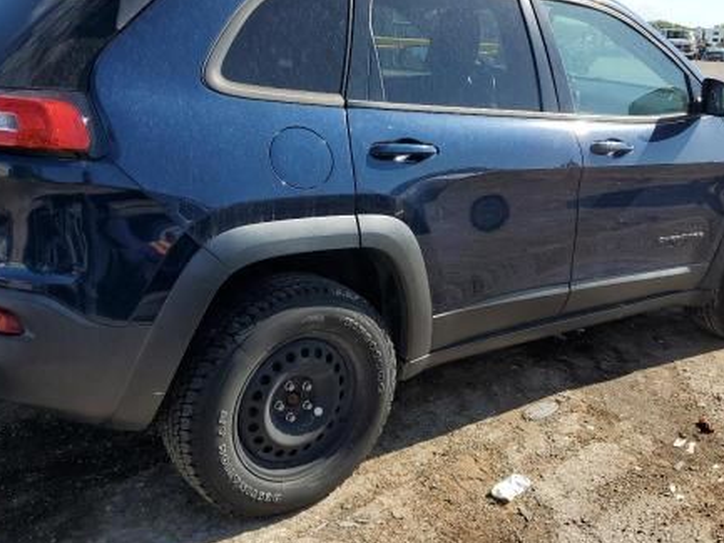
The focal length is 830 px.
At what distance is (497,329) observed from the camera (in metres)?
3.35

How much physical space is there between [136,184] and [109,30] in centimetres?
47

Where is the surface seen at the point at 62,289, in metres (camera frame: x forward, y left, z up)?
(2.28, 0.83, -0.05)

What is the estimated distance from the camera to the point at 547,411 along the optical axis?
3.68 metres

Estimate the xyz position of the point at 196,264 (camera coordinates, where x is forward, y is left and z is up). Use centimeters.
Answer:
(239, 48, 2)

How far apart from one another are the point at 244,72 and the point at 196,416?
3.52 feet

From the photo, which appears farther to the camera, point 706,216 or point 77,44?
point 706,216

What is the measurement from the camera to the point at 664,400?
3.86 metres

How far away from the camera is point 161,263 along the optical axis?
7.70ft

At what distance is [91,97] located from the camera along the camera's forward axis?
2277 millimetres

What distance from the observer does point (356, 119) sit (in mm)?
2719

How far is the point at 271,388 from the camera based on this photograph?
2735mm

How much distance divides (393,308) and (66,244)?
1206mm

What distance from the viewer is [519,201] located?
124 inches

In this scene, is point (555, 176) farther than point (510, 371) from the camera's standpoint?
No

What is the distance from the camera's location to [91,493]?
2899mm

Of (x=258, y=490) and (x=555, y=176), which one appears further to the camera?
(x=555, y=176)

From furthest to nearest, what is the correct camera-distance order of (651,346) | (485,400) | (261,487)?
(651,346), (485,400), (261,487)

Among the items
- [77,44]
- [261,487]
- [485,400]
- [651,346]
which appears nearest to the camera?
[77,44]

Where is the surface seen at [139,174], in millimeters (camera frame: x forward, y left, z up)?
(2294, 622, 272)

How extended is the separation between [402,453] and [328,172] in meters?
1.26

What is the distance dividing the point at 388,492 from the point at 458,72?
1576mm

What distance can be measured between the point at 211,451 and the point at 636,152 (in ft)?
7.16
